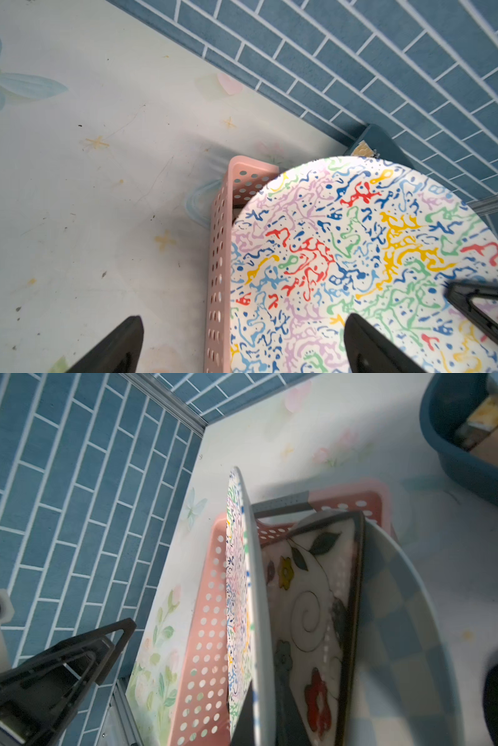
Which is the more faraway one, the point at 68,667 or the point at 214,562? The point at 214,562.
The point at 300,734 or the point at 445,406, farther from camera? The point at 445,406.
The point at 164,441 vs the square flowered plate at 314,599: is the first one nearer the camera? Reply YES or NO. NO.
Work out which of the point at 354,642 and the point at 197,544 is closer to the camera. The point at 354,642.
